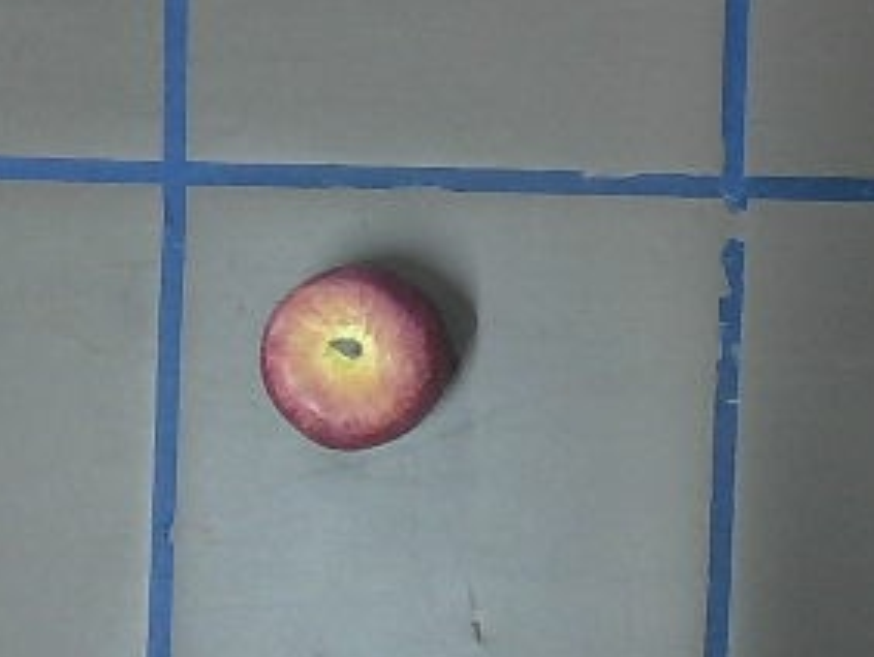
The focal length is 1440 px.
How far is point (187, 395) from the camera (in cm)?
62.0
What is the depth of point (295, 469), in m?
0.618
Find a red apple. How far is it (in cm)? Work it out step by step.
Location: (357, 361)
Edges: (290, 420), (419, 291)
Size in the image = sqrt((419 - 290)^2 + (420 - 291)^2) = 182 px
Physical size ≈ 7.1 cm
Distance from the camera = focal length * physical size / size in the image = 1440 * 7.1 / 182 = 56.2 cm
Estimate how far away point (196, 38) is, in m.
0.613
